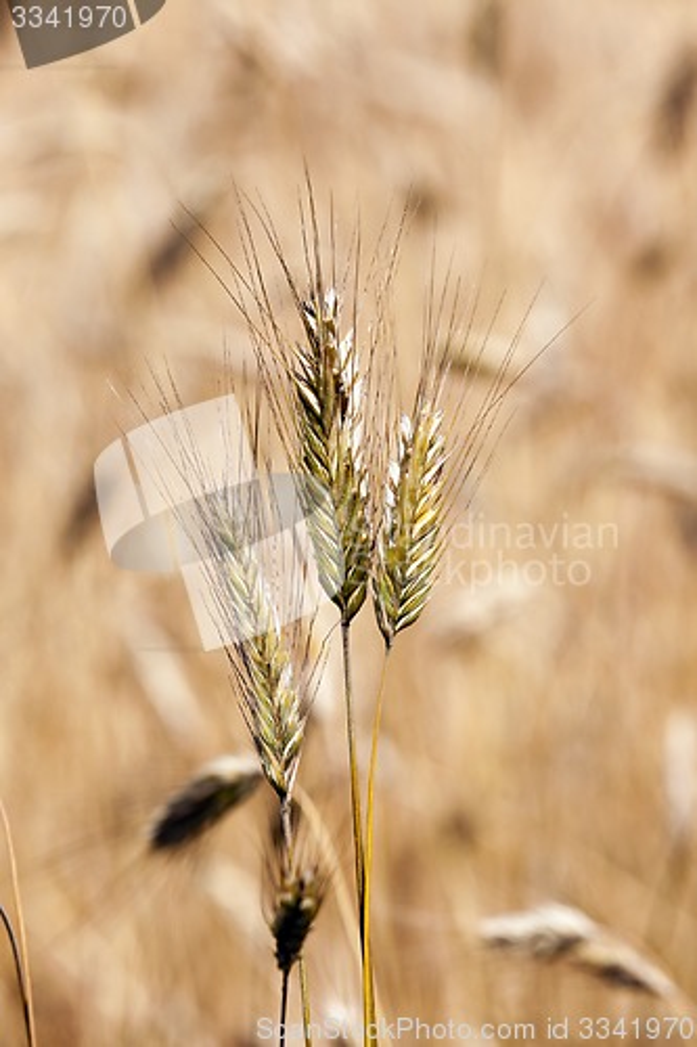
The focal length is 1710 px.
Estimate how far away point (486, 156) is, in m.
0.584
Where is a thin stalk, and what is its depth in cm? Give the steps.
Position in the image: (354, 761)
Opposite edges: (346, 622), (358, 920)
Size in pixels = √((358 − 346)² + (920 − 622)²) = 298 px
Actual size ≈ 7.2 cm
Depth = focal length × actual size ÷ size in pixels = 1710 × 7.2 ÷ 298 = 41.3 cm
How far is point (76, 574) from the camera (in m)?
0.573
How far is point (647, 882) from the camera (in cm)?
59.4
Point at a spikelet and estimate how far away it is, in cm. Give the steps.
Position in the image: (333, 453)
Opposite edges: (317, 294), (346, 620)
Size in pixels = √((346 − 317)² + (620 − 294)²) = 327 px
Actual size ≈ 8.1 cm
Depth = focal length × actual size ÷ size in pixels = 1710 × 8.1 ÷ 327 = 42.4 cm
